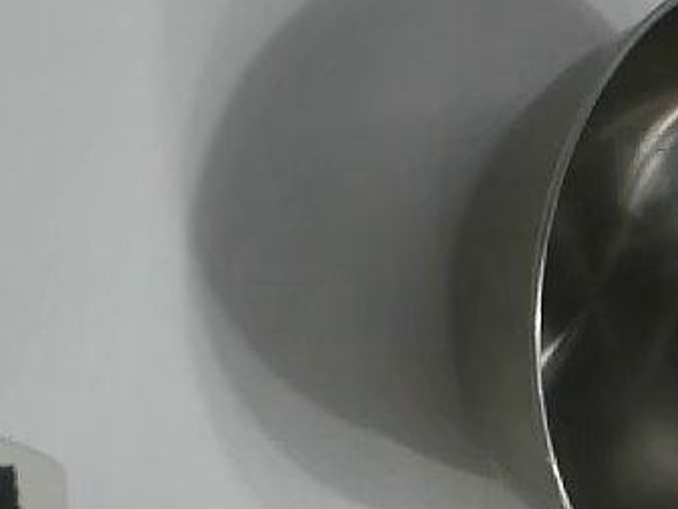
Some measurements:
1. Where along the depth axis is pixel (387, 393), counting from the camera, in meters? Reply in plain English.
The estimated depth of pixel (387, 393) from the camera is 0.360 m.
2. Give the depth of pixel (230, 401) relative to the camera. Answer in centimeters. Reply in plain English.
The z-distance from the camera to pixel (230, 401) is 33.3 cm.
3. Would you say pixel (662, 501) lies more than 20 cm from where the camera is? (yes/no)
Yes
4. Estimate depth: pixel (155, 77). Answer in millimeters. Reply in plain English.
The range from the camera to pixel (155, 77) is 323 mm.
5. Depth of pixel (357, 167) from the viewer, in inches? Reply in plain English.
The camera sees pixel (357, 167) at a depth of 14.0 in.
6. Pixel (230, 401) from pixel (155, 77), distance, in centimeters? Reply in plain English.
A string stretched from pixel (230, 401) to pixel (155, 77) would measure 10.3 cm.
